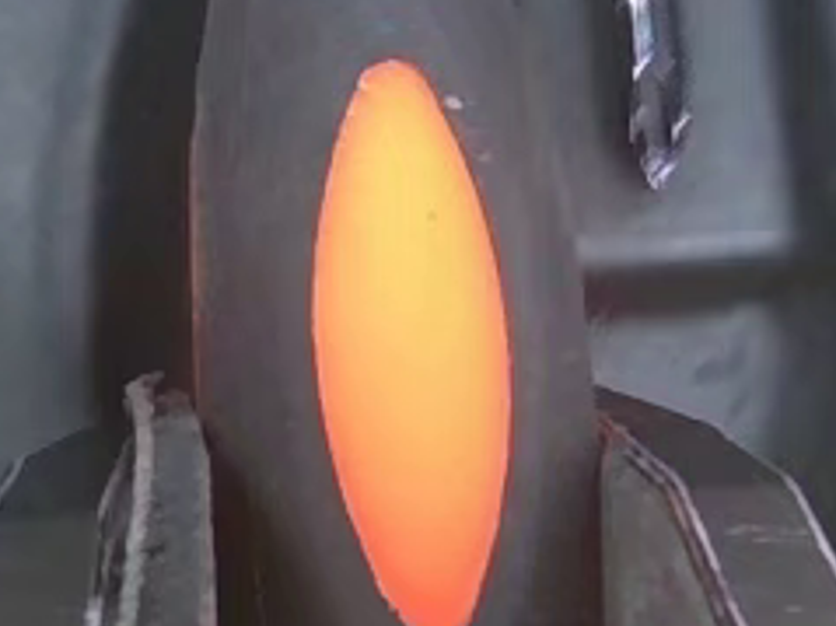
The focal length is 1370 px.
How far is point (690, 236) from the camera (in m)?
0.118
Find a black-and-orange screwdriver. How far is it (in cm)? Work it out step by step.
Pixel: (407, 78)
Endpoints: (194, 174), (551, 164)
Apparent size = sqrt((551 - 194)**2 + (174 - 164)**2) = 357 px
Real size ~ 2.3 cm
Depth = focal length * real size / apparent size = 1370 * 2.3 / 357 = 8.8 cm
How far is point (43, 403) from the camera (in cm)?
11.0
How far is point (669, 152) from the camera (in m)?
0.117
